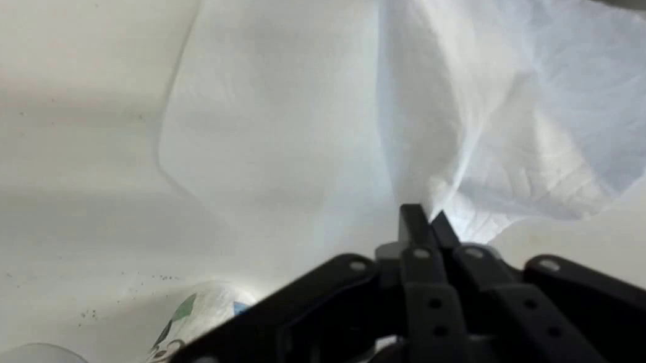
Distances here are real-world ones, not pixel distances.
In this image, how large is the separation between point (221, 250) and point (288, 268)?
0.049 meters

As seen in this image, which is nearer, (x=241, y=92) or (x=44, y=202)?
(x=241, y=92)

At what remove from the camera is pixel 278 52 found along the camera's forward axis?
0.248 meters

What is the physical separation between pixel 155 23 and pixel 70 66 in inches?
2.32

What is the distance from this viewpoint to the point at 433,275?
118 mm

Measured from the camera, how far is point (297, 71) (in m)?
0.252

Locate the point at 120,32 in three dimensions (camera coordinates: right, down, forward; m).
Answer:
(-0.108, -0.080, 0.249)

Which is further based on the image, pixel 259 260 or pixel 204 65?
pixel 259 260

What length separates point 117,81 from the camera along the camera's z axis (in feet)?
0.863

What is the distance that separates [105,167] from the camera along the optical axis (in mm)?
293

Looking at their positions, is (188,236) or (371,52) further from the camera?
(188,236)

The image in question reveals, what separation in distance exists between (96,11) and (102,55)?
23mm

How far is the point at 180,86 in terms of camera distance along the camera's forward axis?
262mm

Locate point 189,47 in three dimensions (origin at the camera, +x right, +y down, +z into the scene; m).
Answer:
(-0.072, -0.073, 0.250)

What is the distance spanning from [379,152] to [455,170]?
0.368 ft

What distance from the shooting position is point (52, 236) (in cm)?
32.6

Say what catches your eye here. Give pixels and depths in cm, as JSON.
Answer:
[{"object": "white napkin", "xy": [285, 105], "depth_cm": 26.2}]

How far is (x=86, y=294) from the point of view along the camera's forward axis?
35.3 cm
